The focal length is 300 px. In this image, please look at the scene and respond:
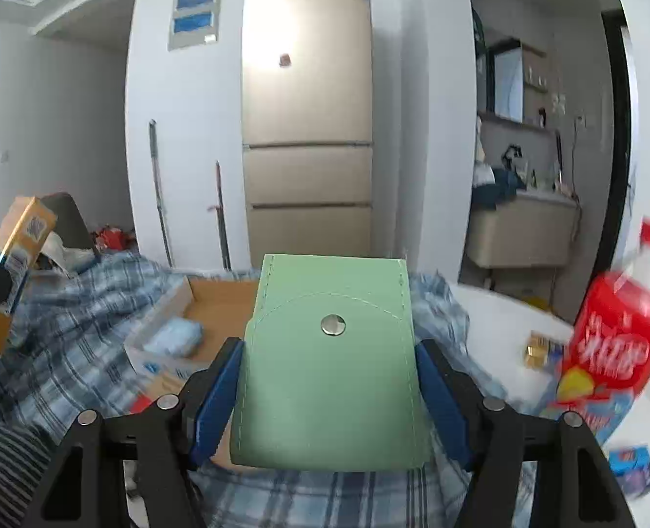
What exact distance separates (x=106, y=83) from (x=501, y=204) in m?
3.858

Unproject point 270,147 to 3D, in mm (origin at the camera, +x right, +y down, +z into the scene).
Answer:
(-216, -458, 1103)

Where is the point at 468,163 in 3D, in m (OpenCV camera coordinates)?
(0.655, -0.458, 1.205)

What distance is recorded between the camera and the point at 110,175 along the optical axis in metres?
2.608

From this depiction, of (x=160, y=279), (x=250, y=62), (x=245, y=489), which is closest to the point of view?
(x=245, y=489)

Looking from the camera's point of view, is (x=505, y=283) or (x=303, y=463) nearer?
(x=303, y=463)

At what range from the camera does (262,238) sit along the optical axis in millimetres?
1248

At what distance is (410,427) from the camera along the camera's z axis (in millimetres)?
90

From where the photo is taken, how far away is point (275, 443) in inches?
3.43

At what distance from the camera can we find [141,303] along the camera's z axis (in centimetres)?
41.1

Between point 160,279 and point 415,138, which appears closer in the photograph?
point 160,279

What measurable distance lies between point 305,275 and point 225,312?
0.322 metres

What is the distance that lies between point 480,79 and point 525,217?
93.4 centimetres

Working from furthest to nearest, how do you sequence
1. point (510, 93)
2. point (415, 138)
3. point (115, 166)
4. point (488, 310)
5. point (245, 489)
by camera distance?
point (115, 166) → point (510, 93) → point (415, 138) → point (488, 310) → point (245, 489)

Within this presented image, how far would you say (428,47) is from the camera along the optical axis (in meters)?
1.005

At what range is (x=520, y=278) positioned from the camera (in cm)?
188.6

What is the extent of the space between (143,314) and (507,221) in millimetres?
1506

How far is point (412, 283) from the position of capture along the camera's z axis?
504 mm

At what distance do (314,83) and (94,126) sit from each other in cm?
282.6

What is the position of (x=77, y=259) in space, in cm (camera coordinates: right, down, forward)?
(-55.8, -1.1, 50.4)

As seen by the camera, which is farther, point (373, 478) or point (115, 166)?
point (115, 166)

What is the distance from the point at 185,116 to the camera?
4.792 ft

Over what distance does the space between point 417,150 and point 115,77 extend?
135.32 inches
